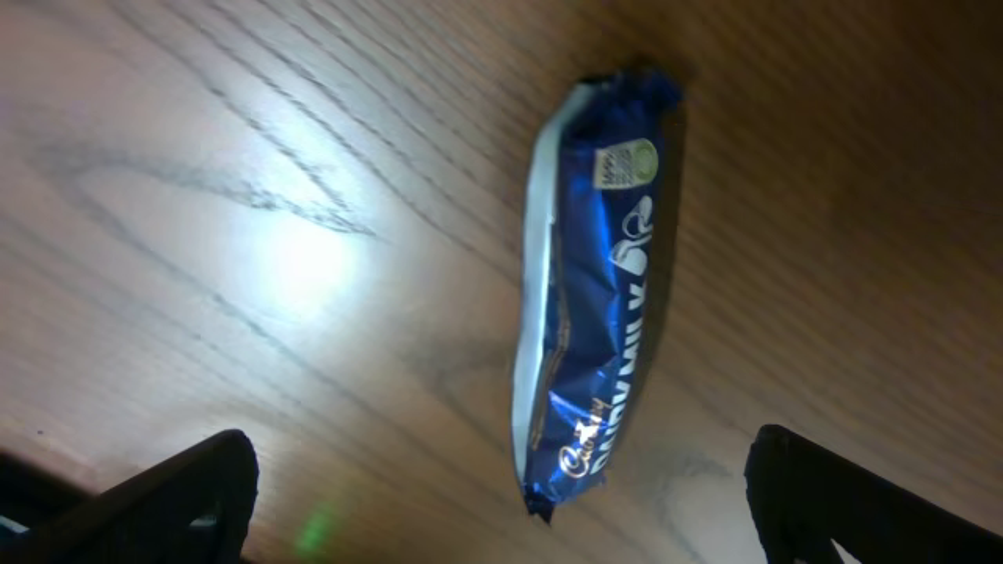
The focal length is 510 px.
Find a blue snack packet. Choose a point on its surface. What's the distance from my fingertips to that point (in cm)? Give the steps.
Where the fingertips would meet: at (495, 466), depth: about 9.5 cm
Blue snack packet: at (597, 171), depth: about 12.0 cm
Forward = object depth - fingertip depth = 12.0 - 9.5 = 2.5 cm
Right of the fingertips: about 2.4 cm
Down from the fingertips: about -6.0 cm
Distance = sqrt(forward^2 + right^2 + down^2) = sqrt(2.5^2 + 2.4^2 + (-6.0)^2) = 6.9 cm
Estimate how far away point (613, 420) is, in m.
0.16
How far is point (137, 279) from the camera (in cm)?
18.0
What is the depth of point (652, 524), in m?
0.21
